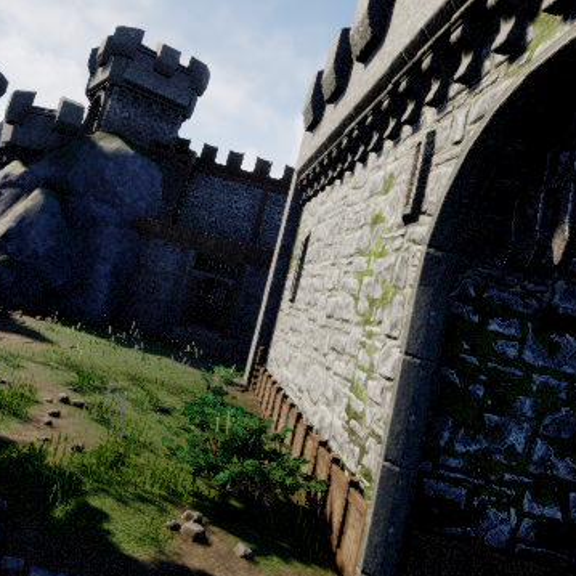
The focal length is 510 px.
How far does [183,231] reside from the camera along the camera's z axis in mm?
26893

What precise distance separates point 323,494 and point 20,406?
6.14m

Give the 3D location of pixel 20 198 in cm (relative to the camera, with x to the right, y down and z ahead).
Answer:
(-1387, -464, 2452)

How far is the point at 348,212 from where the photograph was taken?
12.8 metres

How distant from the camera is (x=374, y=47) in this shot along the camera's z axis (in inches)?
463

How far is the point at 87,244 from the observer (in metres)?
24.8

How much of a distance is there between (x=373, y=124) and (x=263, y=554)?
27.5 feet

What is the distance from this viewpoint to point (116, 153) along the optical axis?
89.1ft

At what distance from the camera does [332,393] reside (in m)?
10.9

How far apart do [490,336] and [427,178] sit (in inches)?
99.3

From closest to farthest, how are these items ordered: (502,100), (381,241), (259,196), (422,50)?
(502,100) → (422,50) → (381,241) → (259,196)

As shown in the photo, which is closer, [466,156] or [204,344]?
[466,156]

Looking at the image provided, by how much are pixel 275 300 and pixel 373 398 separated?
36.9ft

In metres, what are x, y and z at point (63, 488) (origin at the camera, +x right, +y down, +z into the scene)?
(-3.29, 2.84, 7.62)

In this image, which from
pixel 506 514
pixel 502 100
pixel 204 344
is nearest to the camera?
pixel 502 100

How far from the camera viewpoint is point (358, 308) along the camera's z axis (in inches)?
412

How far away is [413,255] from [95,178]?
2238 cm

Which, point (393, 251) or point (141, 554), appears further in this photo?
point (393, 251)

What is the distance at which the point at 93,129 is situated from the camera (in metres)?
29.5

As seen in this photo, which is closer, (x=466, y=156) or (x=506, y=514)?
(x=466, y=156)

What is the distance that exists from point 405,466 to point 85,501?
4362mm

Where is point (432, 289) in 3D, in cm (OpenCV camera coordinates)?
(185, -6, 723)

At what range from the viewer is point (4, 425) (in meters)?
9.11
